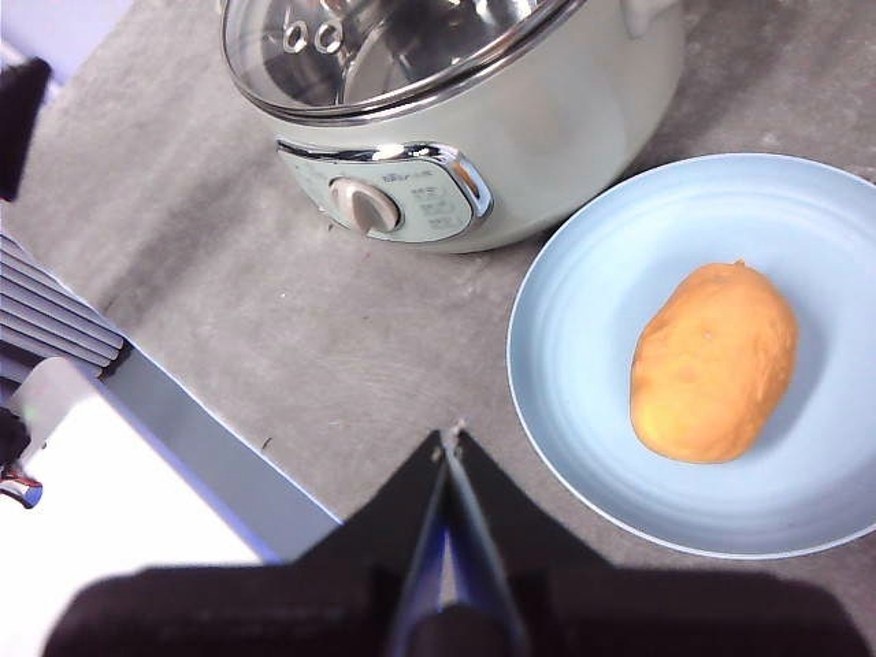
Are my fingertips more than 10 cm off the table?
Yes

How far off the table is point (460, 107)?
12.2 cm

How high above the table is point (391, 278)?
0.0 cm

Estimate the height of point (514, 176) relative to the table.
7.4 cm

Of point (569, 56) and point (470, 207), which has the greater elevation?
Point (569, 56)

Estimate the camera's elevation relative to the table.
30.9 cm

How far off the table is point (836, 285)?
0.0 cm

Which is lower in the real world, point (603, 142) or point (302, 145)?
Point (603, 142)

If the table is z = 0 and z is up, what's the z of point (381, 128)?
12.5 cm

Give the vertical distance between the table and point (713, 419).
5.1 cm

